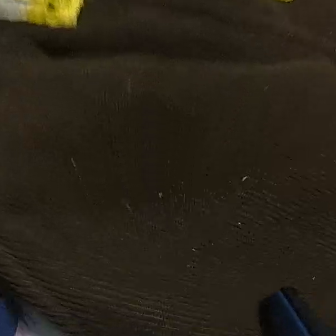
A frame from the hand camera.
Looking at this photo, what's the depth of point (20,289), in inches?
3.5
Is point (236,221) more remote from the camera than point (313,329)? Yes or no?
Yes
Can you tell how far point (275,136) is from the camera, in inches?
4.3
